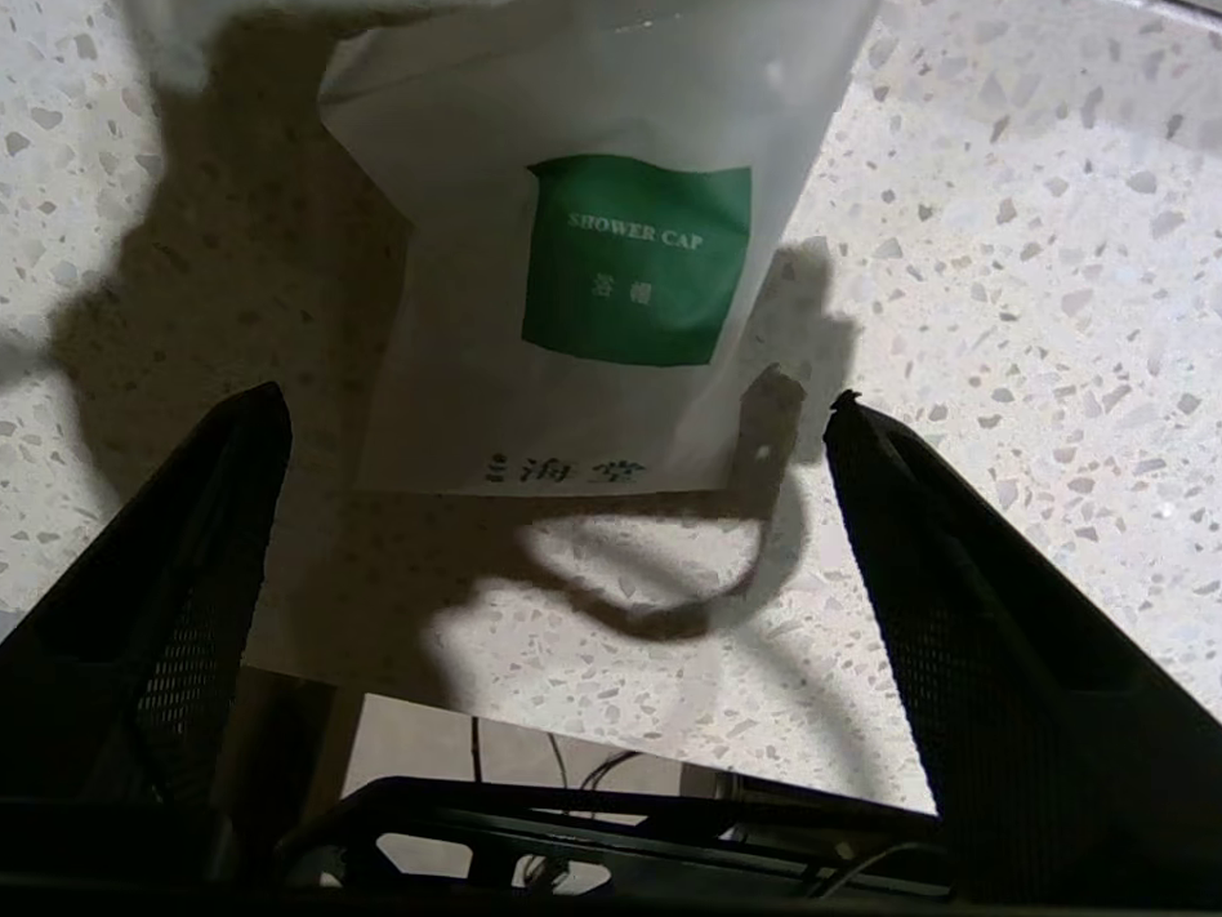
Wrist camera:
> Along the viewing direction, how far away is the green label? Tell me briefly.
The green label sits 4.2 inches from the camera.
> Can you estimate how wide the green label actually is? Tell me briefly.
The physical width of the green label comes out to 1.1 inches.
